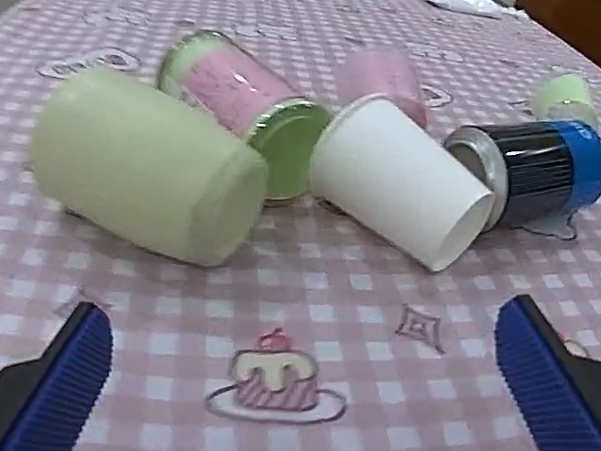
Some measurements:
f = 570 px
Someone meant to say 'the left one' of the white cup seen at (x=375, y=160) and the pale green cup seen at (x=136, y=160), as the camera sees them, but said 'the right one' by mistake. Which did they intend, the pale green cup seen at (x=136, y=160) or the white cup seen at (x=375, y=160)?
The pale green cup

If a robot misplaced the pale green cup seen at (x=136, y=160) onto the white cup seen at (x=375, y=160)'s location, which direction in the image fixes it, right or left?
Left

